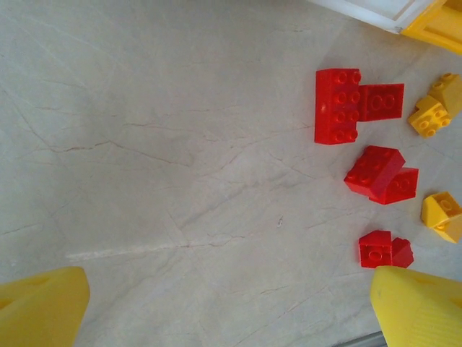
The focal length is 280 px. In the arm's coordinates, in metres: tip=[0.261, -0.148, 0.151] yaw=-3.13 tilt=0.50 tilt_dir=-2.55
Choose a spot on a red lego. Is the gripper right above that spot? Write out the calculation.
Red lego: at (337, 84)
Where the gripper would land: (153, 191)
Error right in the image ≈ 0.150 m
Error up in the image ≈ 0.079 m
Image right, in the arm's axes = (cos(yaw), sin(yaw)) = (cos(-3.13), sin(-3.13)) = (-1.000, -0.012)
Image up, in the arm's axes = (-sin(yaw), cos(yaw)) = (0.012, -1.000)
Move = error right × image right + error up × image up = 0.150 × (-1.000, -0.012) + 0.079 × (0.012, -1.000) = (-0.149, -0.081) m
Goal = tip + move = (0.261, -0.148) + (-0.149, -0.081) = (0.112, -0.229) m
Distance to move = √((-0.149)² + (-0.081)²) = 0.170 m
Lined up (within 0.02 m)? 0.170 ≥ 0.02, so no
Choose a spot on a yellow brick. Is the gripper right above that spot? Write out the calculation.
Yellow brick: at (430, 117)
Where the gripper would land: (153, 191)
Error right in the image ≈ 0.282 m
Error up in the image ≈ 0.053 m
Image right, in the arm's axes = (cos(yaw), sin(yaw)) = (cos(-3.13), sin(-3.13)) = (-1.000, -0.012)
Image up, in the arm's axes = (-sin(yaw), cos(yaw)) = (0.012, -1.000)
Move = error right × image right + error up × image up = 0.282 × (-1.000, -0.012) + 0.053 × (0.012, -1.000) = (-0.281, -0.056) m
Goal = tip + move = (0.261, -0.148) + (-0.281, -0.056) = (-0.020, -0.204) m
Distance to move = √((-0.281)² + (-0.056)²) = 0.287 m
Lined up (within 0.02 m)? 0.287 ≥ 0.02, so no
